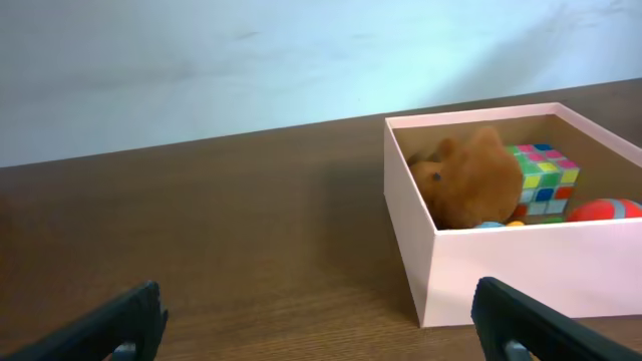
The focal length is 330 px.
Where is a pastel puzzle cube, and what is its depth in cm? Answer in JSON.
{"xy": [552, 173], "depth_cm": 31.8}
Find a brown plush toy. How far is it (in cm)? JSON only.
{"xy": [468, 185], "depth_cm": 29.5}
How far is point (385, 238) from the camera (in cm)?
34.5
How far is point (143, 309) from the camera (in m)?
0.085
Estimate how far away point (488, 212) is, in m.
0.295
